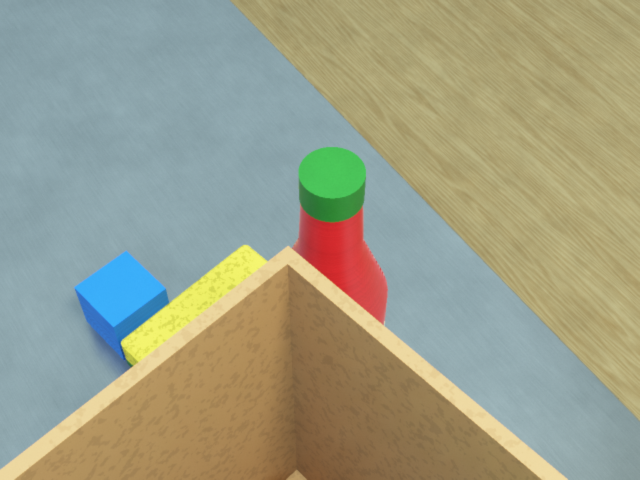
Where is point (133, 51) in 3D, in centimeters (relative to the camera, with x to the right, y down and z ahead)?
(-15.7, -15.9, 80.5)

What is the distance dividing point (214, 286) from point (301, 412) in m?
0.149

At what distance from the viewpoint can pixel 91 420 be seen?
36.3cm

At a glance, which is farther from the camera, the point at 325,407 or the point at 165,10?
the point at 165,10

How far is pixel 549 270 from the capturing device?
5.923 feet

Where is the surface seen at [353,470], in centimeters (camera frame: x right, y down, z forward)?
(1.8, 12.1, 50.1)

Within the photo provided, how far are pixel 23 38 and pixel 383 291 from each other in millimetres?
477

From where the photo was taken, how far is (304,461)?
558 millimetres

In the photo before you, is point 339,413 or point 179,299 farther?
point 179,299

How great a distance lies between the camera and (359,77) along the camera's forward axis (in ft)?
6.940

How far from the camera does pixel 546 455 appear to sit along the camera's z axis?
589mm

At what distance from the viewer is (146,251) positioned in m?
0.681

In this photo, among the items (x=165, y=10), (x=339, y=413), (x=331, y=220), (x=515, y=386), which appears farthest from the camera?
(x=165, y=10)

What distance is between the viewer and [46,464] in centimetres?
35.8

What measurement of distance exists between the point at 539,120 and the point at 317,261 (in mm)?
1676

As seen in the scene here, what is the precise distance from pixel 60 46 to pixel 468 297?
41.0cm

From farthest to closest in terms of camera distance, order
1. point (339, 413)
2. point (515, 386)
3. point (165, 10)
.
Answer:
point (165, 10) → point (515, 386) → point (339, 413)

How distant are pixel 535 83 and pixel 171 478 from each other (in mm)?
1801

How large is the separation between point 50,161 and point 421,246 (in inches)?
11.45

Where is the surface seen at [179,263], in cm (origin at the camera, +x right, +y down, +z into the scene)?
(-9.9, 1.7, 67.5)

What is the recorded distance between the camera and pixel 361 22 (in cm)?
222.4

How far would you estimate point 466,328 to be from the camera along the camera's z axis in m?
0.643

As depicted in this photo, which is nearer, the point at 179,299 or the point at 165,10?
the point at 179,299
